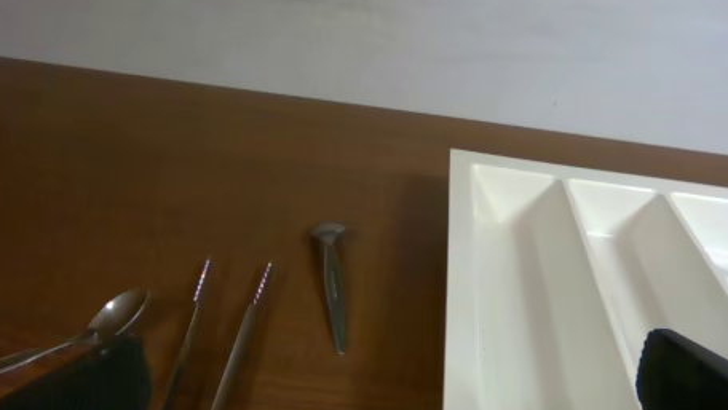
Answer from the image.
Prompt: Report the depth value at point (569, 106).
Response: It's about 0.584 m away.

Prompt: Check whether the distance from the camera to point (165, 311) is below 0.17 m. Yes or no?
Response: no

